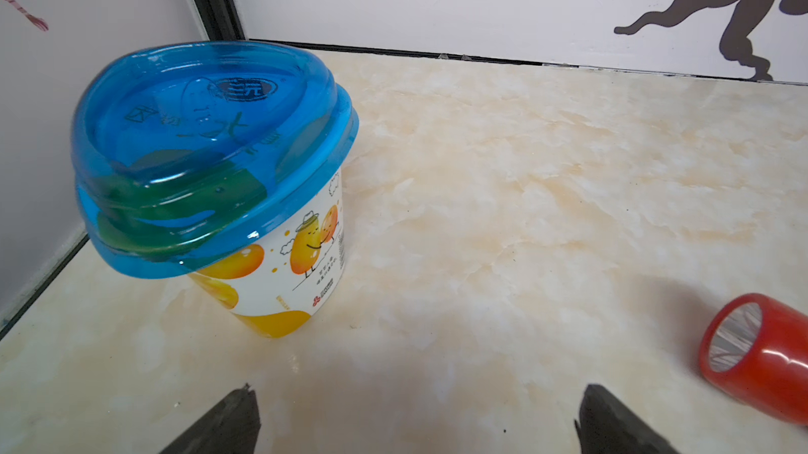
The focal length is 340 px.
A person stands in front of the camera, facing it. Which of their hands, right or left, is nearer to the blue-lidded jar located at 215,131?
right
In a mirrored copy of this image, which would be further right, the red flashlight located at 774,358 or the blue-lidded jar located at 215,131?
the blue-lidded jar
